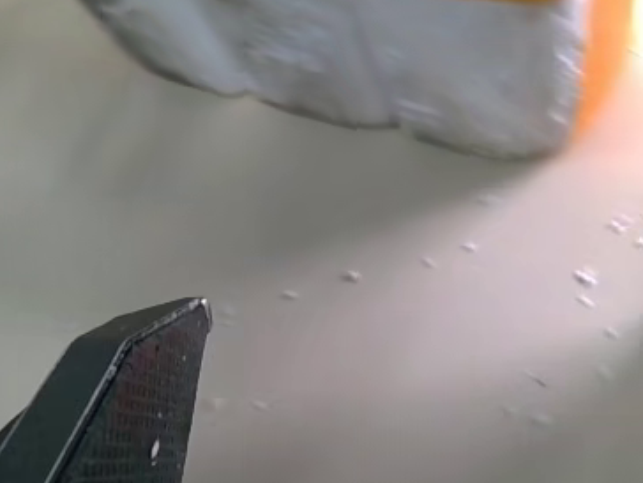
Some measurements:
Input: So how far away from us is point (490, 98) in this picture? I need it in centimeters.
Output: Approximately 23.1 cm.
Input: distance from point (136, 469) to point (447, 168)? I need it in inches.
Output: Looks like 8.4 in.
